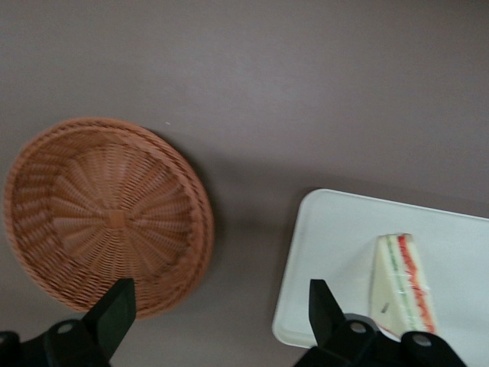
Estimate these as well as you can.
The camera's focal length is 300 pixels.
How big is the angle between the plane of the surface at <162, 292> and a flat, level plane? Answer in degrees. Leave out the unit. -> 53
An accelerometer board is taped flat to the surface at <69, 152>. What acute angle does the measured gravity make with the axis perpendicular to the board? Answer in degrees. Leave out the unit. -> 56
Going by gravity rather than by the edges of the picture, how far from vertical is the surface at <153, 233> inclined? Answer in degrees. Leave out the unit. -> 88
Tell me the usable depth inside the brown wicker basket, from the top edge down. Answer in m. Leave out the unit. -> 0.046
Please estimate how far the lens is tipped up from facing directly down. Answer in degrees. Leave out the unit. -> 12
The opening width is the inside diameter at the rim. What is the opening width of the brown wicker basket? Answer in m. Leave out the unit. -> 0.269
